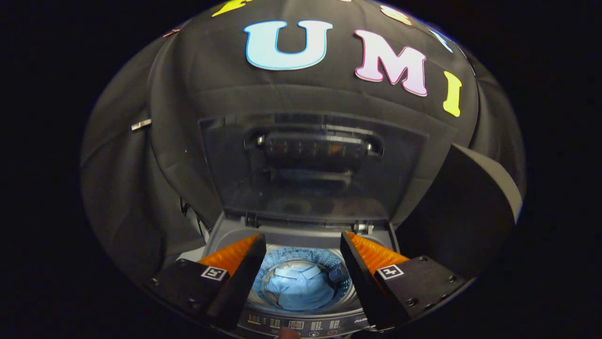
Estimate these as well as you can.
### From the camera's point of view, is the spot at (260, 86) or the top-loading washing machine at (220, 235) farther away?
The spot at (260, 86).

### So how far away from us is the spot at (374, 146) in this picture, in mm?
213 mm.

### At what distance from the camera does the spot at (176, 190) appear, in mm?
656 mm.

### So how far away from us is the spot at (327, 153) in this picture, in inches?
8.6 in.

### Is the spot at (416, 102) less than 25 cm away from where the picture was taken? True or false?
False.

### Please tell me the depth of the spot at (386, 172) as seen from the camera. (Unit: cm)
23.5 cm.

